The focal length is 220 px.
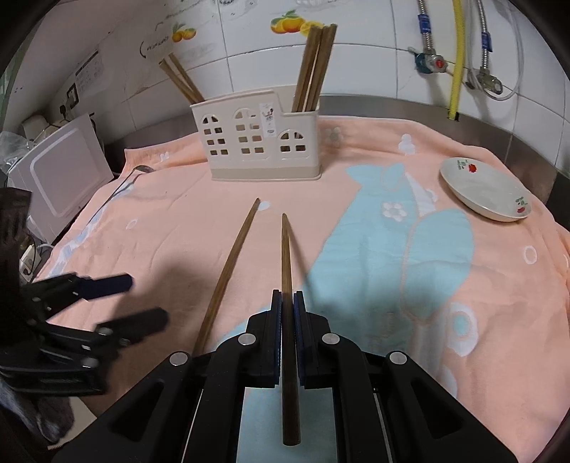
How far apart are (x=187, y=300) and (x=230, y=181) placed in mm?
228

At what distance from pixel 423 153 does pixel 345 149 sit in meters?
0.16

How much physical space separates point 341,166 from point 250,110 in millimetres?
180

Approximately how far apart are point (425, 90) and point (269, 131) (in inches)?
12.90

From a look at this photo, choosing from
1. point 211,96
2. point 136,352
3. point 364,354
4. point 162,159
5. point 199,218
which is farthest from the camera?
point 162,159

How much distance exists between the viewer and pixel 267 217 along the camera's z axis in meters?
0.27

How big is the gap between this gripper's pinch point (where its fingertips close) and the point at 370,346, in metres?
0.08

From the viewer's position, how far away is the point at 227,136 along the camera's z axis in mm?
300

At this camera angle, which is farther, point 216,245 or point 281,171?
point 281,171

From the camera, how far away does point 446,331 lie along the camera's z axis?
135mm

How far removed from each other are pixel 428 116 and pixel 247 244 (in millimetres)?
406

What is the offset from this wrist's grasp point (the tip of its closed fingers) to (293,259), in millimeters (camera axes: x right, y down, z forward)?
(8, -20, 89)

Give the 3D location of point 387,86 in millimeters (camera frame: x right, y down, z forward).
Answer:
(196, -298, 306)

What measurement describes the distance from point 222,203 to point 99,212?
1.016 feet

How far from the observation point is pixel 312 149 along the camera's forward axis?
0.29 meters

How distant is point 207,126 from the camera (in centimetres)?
29.4

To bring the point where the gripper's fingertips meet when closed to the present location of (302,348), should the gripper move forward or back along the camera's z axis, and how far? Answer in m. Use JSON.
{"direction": "back", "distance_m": 0.050}

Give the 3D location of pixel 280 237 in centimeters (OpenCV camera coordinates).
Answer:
(-0.4, -0.5, 24.4)

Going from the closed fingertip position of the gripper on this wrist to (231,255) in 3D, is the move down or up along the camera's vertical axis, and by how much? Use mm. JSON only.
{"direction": "up", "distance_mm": 22}

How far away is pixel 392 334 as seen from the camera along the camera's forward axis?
146 millimetres

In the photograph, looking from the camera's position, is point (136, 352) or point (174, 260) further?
point (174, 260)

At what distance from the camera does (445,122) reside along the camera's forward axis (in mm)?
296

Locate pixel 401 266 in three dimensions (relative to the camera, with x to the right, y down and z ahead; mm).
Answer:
(114, 23, 192)

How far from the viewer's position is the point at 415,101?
12.08 inches

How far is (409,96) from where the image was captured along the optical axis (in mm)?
306

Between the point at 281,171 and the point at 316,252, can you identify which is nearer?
the point at 316,252

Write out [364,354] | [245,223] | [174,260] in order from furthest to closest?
[245,223]
[174,260]
[364,354]
